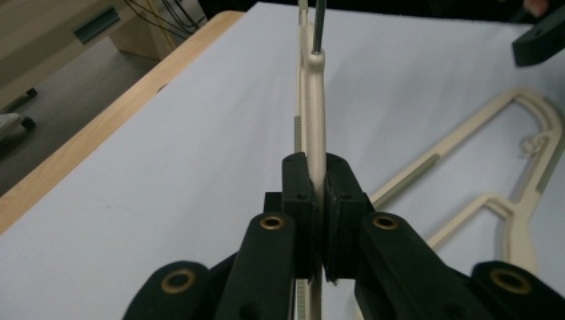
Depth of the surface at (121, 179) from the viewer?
Maybe 34.4 cm.
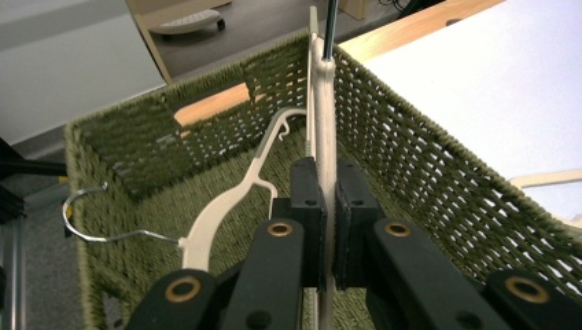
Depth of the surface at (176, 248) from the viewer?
Maybe 30.1 cm.
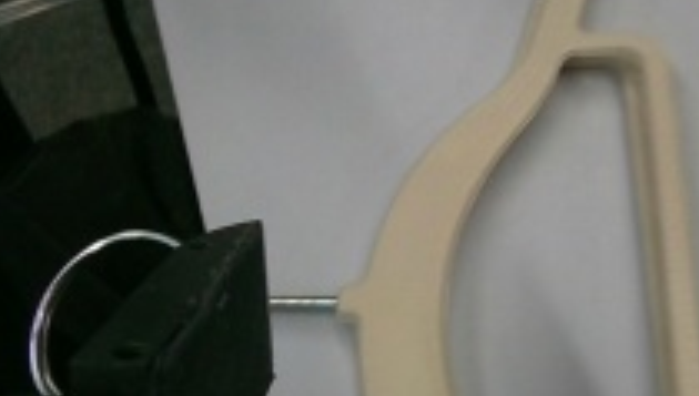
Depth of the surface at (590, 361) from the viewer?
Maybe 15.2 cm.
